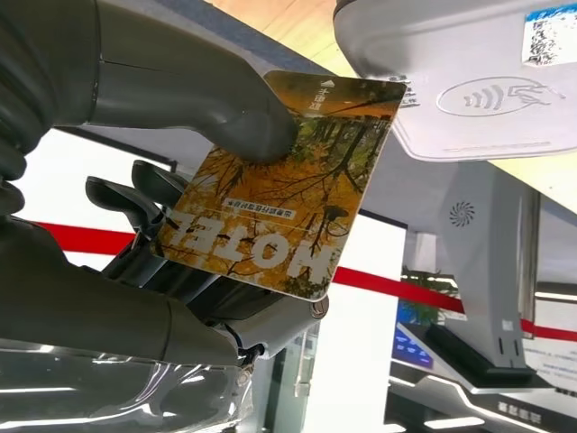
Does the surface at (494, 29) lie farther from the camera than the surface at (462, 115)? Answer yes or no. no
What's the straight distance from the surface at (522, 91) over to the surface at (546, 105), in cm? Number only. 1.4
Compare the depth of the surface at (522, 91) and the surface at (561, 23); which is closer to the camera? surface at (561, 23)
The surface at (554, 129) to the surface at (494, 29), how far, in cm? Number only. 6.5
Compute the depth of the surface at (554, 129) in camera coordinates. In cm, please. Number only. 15.7
